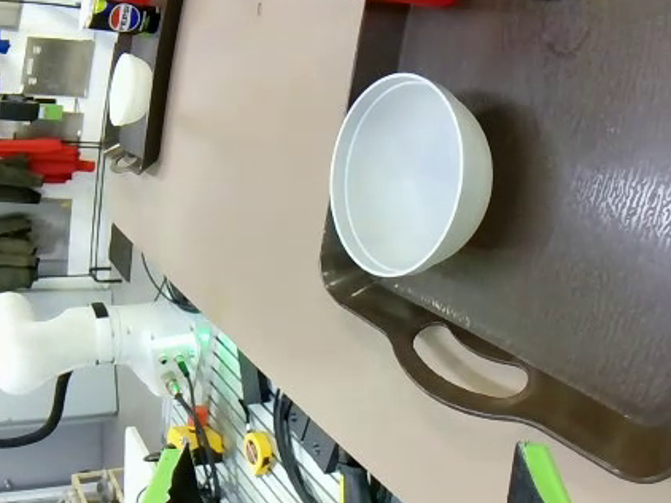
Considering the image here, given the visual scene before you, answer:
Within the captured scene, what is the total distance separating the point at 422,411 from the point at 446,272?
95 millimetres

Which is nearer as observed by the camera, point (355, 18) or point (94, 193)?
point (355, 18)

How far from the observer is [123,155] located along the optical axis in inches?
37.71

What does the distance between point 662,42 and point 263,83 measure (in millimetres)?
401

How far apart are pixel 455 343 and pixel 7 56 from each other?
3.971 m

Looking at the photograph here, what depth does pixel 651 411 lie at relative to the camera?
0.777 ft

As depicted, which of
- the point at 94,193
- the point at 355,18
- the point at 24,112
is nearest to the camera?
the point at 355,18

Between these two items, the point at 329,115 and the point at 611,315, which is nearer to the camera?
the point at 611,315

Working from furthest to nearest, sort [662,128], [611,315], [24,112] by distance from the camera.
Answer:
1. [24,112]
2. [611,315]
3. [662,128]

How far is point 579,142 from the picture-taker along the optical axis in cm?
27.4

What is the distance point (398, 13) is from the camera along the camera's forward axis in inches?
14.96

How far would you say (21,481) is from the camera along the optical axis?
3.828 m

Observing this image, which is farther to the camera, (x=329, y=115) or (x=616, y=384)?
(x=329, y=115)

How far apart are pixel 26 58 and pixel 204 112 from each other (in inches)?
138.40

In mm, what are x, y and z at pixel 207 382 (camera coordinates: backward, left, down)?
(-1016, 235, 238)

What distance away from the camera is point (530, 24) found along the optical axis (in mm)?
297

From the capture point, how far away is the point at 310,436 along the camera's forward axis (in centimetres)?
72.2

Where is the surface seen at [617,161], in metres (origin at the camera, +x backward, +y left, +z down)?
(-0.256, -0.137, -0.046)

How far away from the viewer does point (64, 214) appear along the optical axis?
12.882 ft

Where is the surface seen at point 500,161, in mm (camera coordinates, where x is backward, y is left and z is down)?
(-317, -93, -52)

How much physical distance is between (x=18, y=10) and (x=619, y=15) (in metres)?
3.977

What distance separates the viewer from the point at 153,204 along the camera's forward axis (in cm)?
84.9

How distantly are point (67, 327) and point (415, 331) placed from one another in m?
0.751
